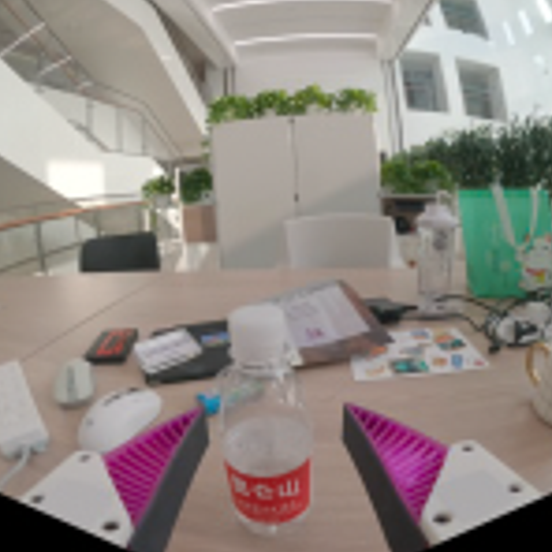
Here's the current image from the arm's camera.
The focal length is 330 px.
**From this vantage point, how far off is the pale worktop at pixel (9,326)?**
61.2 cm

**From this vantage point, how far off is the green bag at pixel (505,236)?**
58.0 cm

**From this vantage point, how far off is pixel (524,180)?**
241.1 cm

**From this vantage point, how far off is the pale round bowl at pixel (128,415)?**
30.3 cm

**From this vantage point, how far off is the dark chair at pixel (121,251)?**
148.9 cm

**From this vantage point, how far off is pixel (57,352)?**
49.5 cm

